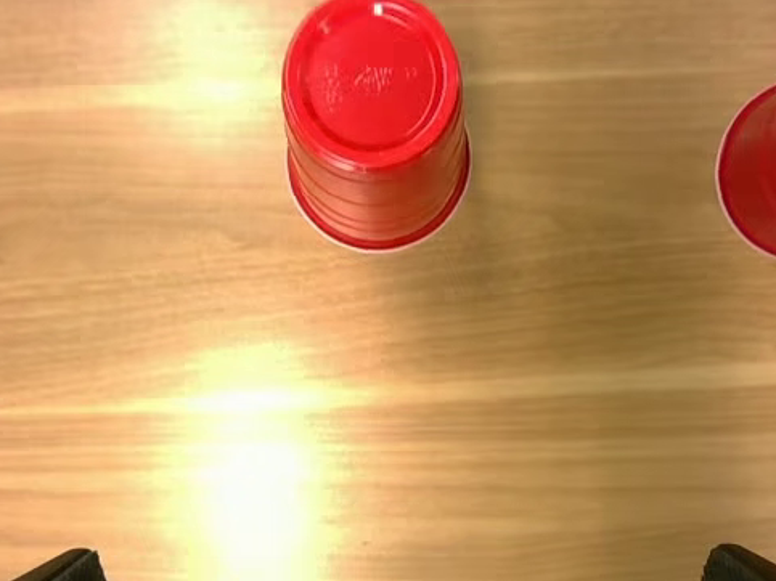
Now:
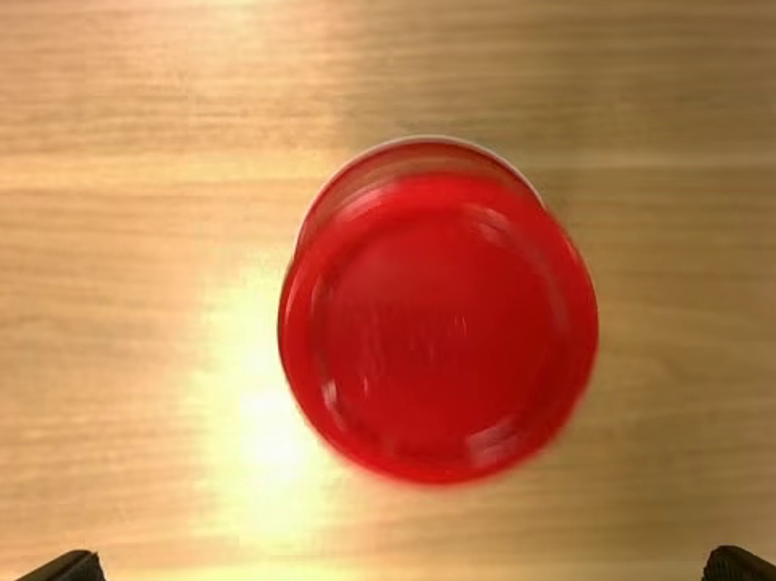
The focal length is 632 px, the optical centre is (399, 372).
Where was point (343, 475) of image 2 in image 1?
[323, 311]
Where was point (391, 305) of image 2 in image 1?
[343, 62]
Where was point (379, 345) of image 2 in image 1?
[338, 85]
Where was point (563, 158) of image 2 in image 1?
[467, 75]
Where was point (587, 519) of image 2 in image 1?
[508, 341]
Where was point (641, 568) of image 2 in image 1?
[554, 382]
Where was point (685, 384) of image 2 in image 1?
[568, 232]
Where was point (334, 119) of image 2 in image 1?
hidden
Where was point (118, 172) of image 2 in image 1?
[166, 93]
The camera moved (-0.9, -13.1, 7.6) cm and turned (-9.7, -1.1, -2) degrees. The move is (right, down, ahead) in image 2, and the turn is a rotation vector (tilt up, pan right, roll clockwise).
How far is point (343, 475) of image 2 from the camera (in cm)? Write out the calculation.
In image 1: (323, 311)
Lens distortion: small
With the camera's turn undone = (323, 311) rotated by (9.7, 1.1, 2) degrees = (337, 198)
Shift in y = 198 - 475 = -277 px
Pixels from centre = 198 - 372 = -174 px
Depth = (focal length * move down - pixels from centre * move ahead) / shift = (632 * (-13.1) - (-174) * 7.6) / (-277) = (-8279.2 - (-1322.4)) / (-277) = -6956.8 / (-277) = 25.1 cm
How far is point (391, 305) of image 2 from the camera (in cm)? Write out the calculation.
In image 1: (343, 62)
Lens distortion: small
With the camera's turn undone = (343, 62) rotated by (9.7, 1.1, 2) degrees = (364, -86)
Shift in y = -86 - 305 = -391 px
Pixels from centre = -86 - 372 = -458 px
Depth = (focal length * move down - pixels from centre * move ahead) / shift = (632 * (-13.1) - (-458) * 7.6) / (-391) = (-8279.2 - (-3480.8)) / (-391) = -4798.4 / (-391) = 12.3 cm
